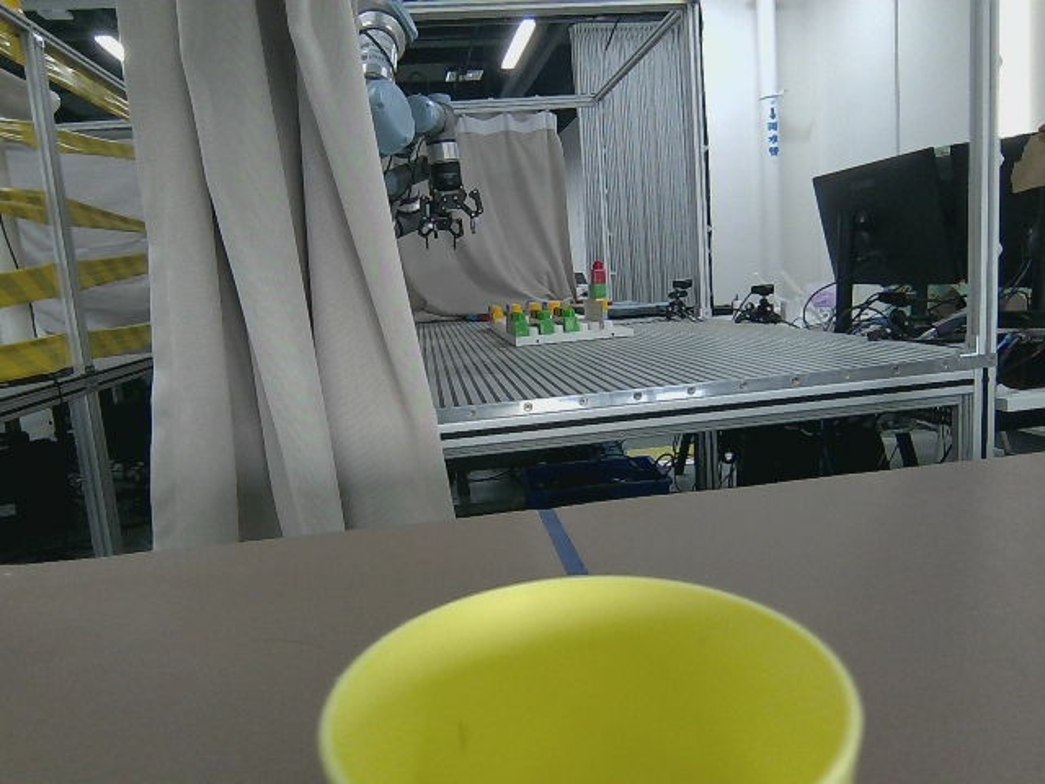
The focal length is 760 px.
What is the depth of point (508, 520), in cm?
45.9
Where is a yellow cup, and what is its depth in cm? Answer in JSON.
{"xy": [572, 678], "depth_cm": 17.0}
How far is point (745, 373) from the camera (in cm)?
113.8
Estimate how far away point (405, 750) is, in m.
0.148
